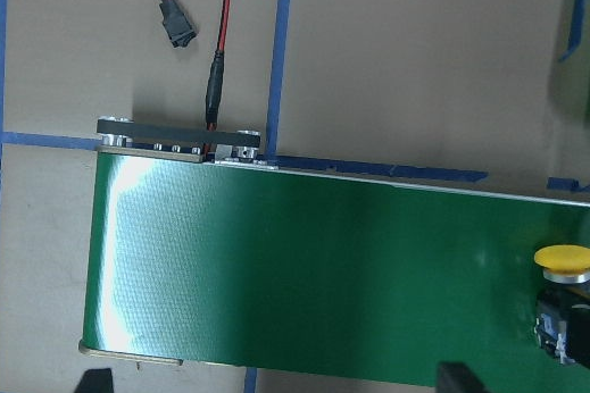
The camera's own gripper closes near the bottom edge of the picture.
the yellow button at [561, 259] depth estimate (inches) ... 14.6
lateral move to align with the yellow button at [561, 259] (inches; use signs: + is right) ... 8.6
